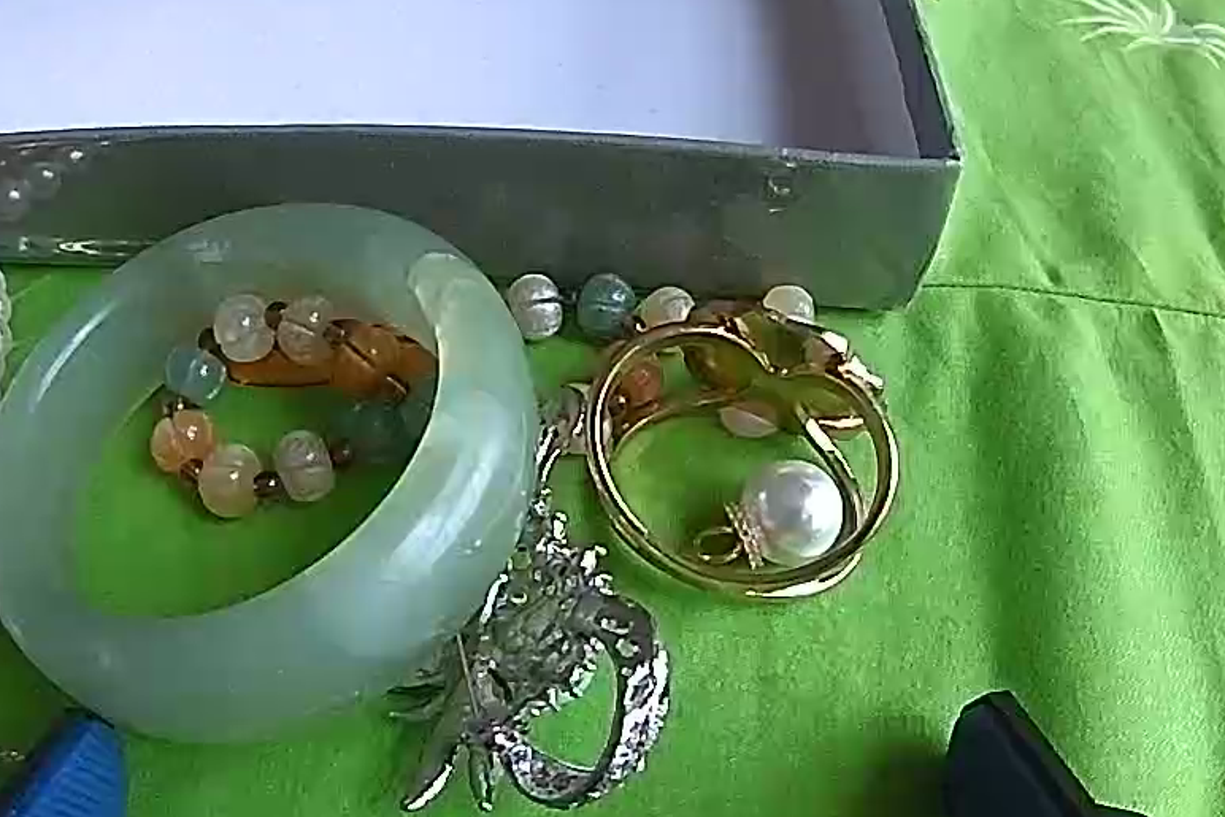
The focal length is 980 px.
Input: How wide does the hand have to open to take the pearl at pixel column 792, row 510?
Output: 1.5 cm.
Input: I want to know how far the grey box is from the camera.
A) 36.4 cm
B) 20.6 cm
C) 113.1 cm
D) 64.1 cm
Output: B
